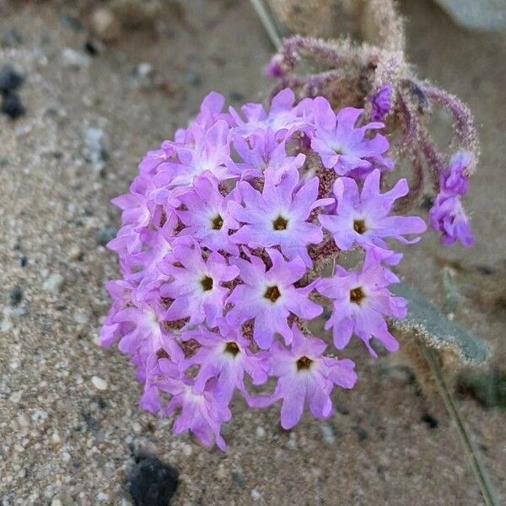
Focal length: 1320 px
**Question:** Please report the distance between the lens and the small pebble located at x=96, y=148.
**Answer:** about 28.5 cm

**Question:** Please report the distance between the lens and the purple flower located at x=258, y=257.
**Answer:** about 20.9 cm

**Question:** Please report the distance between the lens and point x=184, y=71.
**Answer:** about 31.3 cm

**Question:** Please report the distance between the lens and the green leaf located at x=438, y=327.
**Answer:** about 23.8 cm

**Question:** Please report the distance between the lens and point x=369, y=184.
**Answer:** about 21.5 cm

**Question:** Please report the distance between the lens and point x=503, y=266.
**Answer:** about 26.9 cm

